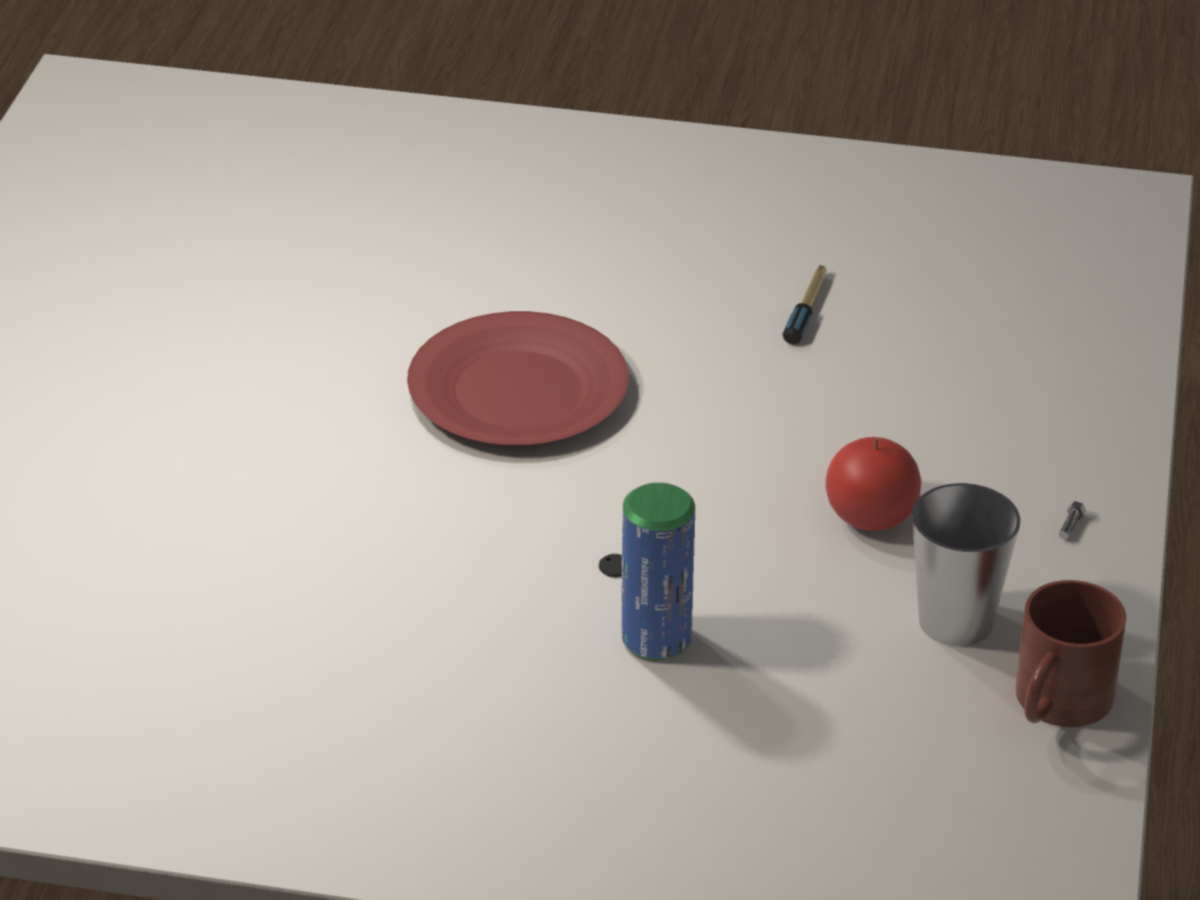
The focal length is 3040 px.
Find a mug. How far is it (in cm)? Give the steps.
Position in the image: (1070, 653)
Edge pixels: (1061, 726), (1079, 581)
Apparent size = √((1079 - 1061)² + (726 - 581)²) = 146 px
Real size ≈ 10.7 cm
Depth = focal length × real size / apparent size = 3040 × 10.7 / 146 = 222.8 cm
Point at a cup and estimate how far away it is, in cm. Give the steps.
Position in the image: (962, 559)
Edge pixels: (966, 483), (966, 645)
Apparent size = 645 - 483 = 162 px
Real size ≈ 12.1 cm
Depth = focal length × real size / apparent size = 3040 × 12.1 / 162 = 227.1 cm
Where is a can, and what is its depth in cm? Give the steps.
Position in the image: (657, 570)
Edge pixels: (622, 570), (693, 570)
Apparent size = 693 - 622 = 71 px
Real size ≈ 5.2 cm
Depth = focal length × real size / apparent size = 3040 × 5.2 / 71 = 222.6 cm
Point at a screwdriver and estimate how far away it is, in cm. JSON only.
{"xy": [803, 310], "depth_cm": 258.4}
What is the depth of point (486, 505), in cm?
240.7
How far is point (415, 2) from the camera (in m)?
4.572
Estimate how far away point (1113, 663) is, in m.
2.187
